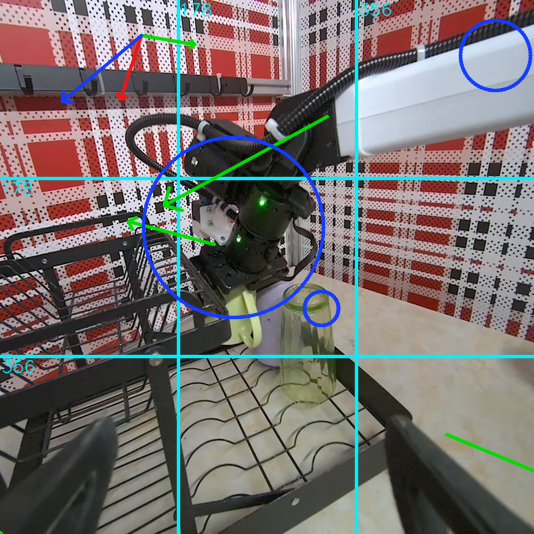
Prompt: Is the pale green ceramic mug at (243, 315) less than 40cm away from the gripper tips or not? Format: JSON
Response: {"value": true}

